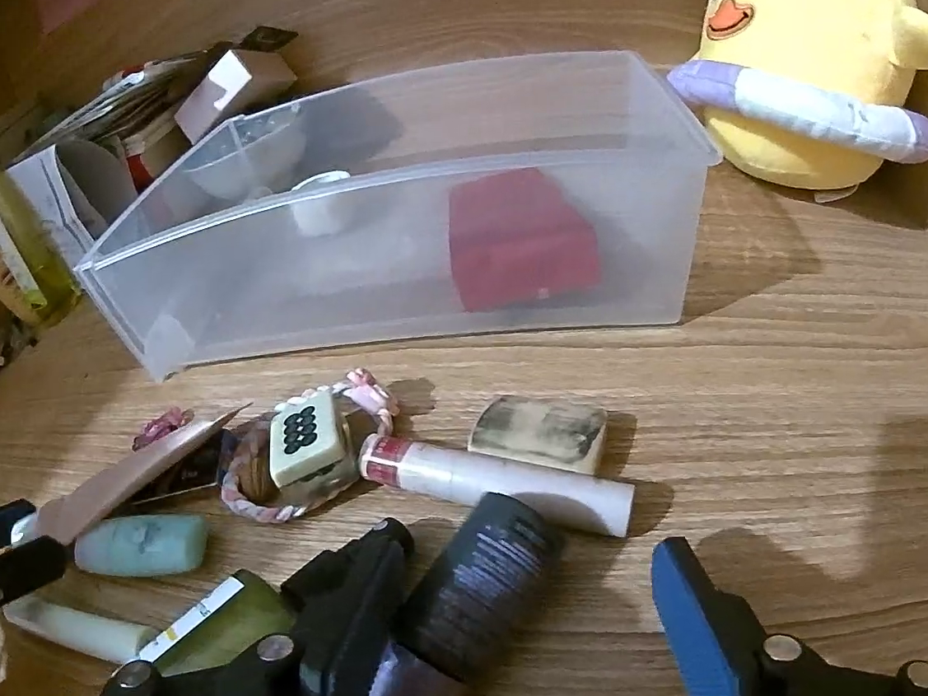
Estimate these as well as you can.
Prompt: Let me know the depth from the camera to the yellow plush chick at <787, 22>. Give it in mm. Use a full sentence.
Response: Along the camera's viewing axis, the yellow plush chick at <787, 22> is 160 mm out.

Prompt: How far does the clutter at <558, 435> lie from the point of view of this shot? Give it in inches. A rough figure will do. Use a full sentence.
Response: The distance from the camera to the clutter at <558, 435> is 6 in.

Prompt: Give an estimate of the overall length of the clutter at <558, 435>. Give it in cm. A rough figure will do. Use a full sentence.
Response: Measured along its longest side, the clutter at <558, 435> is about 4 cm.

